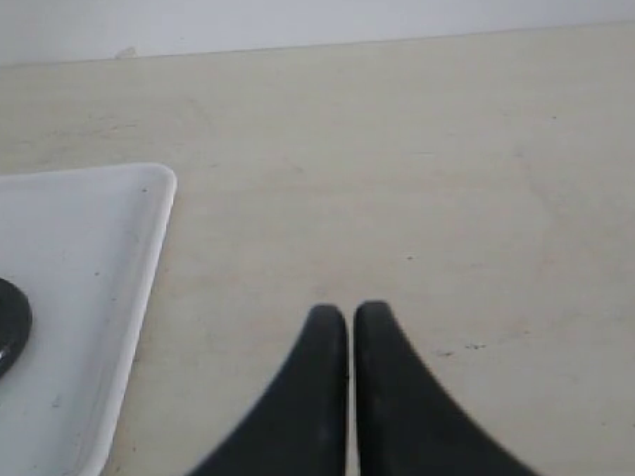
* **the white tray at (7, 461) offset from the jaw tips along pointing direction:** 0.146 m
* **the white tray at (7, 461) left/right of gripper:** Left
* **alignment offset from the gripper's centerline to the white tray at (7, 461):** 0.150 m left; 0.160 m down
